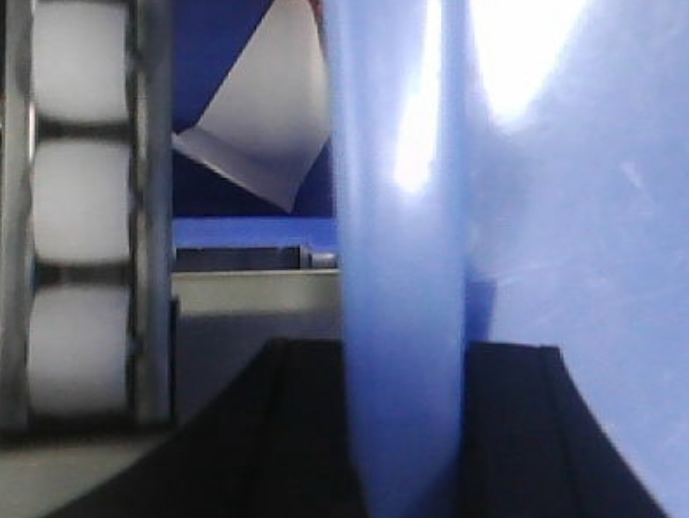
**Find the roller tracks and give the pixel.**
(84,187)

